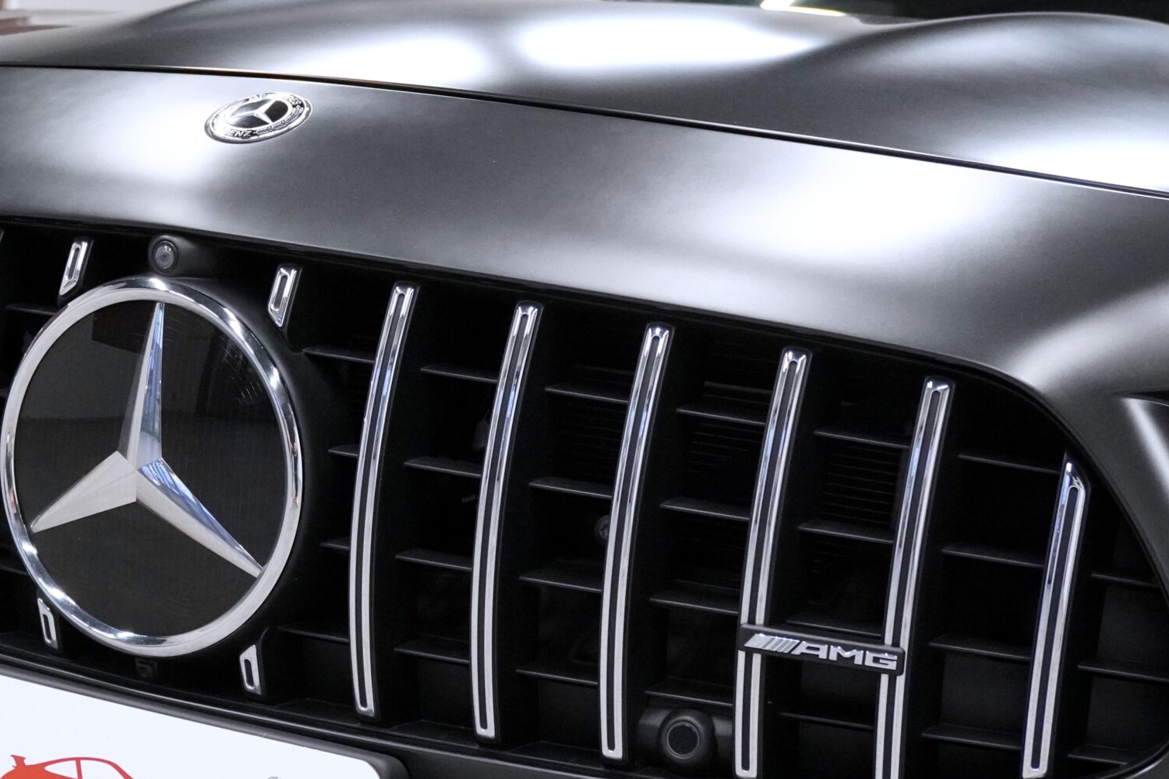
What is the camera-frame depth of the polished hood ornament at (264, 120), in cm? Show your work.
Edge pixels: (206, 132), (309, 103)
Physical span parallel to the image plane ≈ 6.0 cm
Apparent span = √((309 − 206)² + (132 − 103)²) = 107 px
Focal length ≈ 2470 px
Distance = focal length × physical span / apparent span = 2470 × 6.0 / 107 = 138.5 cm
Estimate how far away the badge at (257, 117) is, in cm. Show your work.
Edge pixels: (205, 131), (309, 103)
Physical span parallel to the image plane ≈ 6.0 cm
Apparent span = √((309 − 205)² + (131 − 103)²) = 108 px
Distance = focal length × physical span / apparent span = 2470 × 6.0 / 108 = 137.2 cm
